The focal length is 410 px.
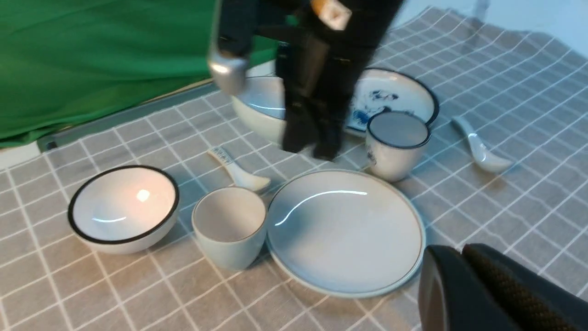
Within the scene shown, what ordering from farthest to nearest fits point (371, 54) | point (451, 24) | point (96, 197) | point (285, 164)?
point (451, 24), point (285, 164), point (96, 197), point (371, 54)

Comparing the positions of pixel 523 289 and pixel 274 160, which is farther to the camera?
pixel 274 160

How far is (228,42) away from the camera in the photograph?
27.4cm

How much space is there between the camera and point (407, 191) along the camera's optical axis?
54.2 centimetres

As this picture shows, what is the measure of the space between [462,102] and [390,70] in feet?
0.432

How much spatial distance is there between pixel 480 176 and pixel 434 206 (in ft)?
0.311

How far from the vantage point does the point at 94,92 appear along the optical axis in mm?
614

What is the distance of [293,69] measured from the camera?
328 mm

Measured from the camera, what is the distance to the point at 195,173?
0.552 m

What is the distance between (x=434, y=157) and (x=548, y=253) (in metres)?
0.186

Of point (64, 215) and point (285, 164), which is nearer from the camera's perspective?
point (64, 215)

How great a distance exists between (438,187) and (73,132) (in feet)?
1.691

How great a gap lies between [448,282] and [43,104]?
0.633 m

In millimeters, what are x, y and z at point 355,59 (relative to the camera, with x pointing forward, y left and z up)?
(293, -43, 79)

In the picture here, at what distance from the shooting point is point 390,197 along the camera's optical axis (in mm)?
511

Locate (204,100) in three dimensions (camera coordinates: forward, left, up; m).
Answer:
(0.670, 0.147, 0.113)

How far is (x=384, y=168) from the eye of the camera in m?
0.529

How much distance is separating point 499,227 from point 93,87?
0.582m

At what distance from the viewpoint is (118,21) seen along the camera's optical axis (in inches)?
22.90

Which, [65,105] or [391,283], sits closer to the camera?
[391,283]

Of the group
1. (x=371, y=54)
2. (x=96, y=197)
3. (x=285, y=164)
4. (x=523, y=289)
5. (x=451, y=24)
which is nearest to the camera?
(x=523, y=289)

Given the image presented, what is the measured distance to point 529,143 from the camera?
2.043ft

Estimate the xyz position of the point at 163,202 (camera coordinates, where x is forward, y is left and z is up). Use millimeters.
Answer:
(466, 148, -35)
